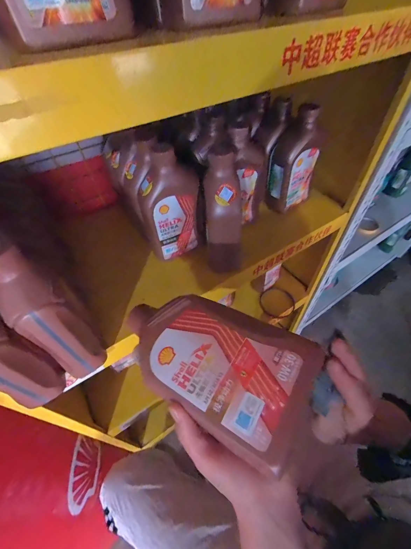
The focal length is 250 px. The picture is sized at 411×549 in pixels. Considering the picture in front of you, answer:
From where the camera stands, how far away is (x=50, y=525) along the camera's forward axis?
2.952ft

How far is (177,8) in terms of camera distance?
10.12 inches

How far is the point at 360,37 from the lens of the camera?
296 millimetres

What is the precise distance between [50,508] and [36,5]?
4.535 ft

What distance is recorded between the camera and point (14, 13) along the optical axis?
0.625ft

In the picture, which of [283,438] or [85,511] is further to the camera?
[85,511]

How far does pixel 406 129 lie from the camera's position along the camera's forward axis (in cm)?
51.6

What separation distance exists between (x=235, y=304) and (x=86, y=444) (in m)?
0.576

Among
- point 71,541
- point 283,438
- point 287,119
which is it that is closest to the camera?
point 283,438

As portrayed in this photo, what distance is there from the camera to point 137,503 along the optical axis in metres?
0.483

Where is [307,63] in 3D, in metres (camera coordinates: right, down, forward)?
(0.116, -0.238, 0.278)

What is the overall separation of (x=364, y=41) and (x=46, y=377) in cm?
59.1

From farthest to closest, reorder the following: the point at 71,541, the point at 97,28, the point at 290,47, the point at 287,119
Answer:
the point at 71,541
the point at 287,119
the point at 290,47
the point at 97,28

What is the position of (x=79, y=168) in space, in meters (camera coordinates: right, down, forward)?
(-0.274, -0.232, 0.537)

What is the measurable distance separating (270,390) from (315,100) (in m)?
0.553

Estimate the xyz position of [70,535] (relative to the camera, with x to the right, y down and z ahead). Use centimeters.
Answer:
(-49.0, 95.0, 89.4)

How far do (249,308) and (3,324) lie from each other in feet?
2.346

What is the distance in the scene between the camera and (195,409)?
0.685 ft

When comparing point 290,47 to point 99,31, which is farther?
point 290,47

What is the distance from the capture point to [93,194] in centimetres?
56.7

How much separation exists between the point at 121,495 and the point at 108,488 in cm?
4.2

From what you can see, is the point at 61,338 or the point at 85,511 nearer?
the point at 61,338

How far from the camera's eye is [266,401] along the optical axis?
0.635 feet
